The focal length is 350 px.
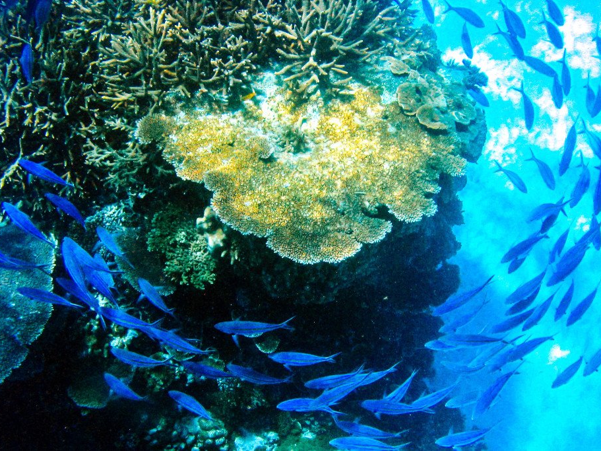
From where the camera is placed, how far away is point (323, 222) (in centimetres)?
349

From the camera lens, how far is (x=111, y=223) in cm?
430

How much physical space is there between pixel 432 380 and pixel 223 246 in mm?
7170

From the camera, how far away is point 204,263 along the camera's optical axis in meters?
3.89

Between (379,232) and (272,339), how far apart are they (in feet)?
6.22

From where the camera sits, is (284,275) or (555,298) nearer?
(284,275)

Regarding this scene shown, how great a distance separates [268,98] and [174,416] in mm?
4233

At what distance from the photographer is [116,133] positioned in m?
4.16

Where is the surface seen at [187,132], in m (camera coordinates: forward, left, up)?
(3.78, 1.20, 0.99)

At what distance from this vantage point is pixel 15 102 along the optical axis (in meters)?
4.04

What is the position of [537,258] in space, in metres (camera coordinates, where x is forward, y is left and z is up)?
(10.25, -6.99, -0.97)

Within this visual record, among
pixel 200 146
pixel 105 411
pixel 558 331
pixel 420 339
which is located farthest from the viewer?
pixel 558 331

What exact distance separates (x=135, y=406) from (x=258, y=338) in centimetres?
179

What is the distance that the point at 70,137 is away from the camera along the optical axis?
13.6 ft

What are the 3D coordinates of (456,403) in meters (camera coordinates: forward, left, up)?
(5.99, -2.67, -3.04)

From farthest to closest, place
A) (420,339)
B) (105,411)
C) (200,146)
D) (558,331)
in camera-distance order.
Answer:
(558,331) > (420,339) > (105,411) > (200,146)

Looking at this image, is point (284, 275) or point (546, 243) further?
point (546, 243)

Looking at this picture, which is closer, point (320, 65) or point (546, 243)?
point (320, 65)

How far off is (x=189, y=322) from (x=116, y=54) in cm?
325

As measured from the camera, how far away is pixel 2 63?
4.33m

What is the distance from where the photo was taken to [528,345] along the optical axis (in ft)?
16.8

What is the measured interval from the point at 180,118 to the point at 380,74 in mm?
2711

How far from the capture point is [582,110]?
10.9 metres
